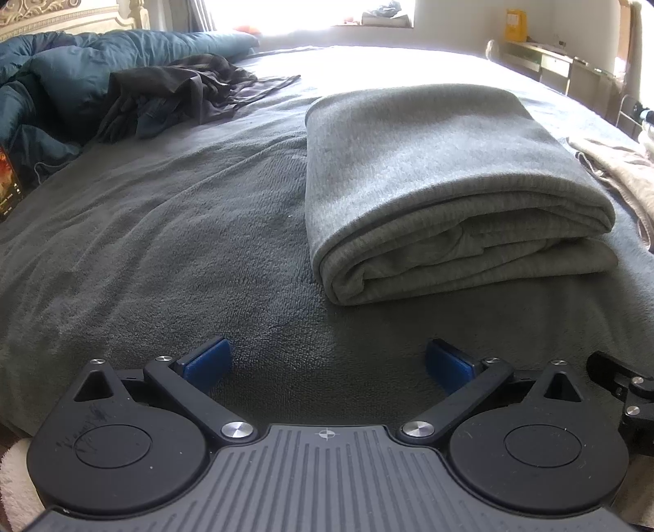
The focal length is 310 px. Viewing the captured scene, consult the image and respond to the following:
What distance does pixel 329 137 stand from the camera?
0.706ft

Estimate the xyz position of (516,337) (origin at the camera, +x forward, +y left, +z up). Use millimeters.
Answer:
(133, -96, -34)

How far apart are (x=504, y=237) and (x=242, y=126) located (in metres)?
0.369

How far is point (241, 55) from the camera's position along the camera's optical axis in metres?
1.085

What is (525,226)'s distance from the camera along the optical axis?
5.80 inches

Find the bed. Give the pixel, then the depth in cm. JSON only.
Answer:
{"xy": [142, 244], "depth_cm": 20.7}

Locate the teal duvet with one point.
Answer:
[61, 73]

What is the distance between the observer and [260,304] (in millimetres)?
165

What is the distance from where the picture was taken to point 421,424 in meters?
0.064

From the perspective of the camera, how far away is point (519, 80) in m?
0.724

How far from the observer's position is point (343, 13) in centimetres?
178.2

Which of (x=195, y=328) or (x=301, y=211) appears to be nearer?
(x=195, y=328)

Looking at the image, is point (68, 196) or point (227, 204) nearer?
point (227, 204)

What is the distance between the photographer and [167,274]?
7.23 inches

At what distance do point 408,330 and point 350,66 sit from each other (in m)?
0.827

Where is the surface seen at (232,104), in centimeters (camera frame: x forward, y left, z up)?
(47.2, 16.9, 29.4)

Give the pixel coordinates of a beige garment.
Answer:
[618, 172]

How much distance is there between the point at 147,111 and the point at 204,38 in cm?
75.0

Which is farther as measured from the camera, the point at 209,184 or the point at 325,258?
the point at 209,184

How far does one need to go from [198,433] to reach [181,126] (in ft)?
1.718
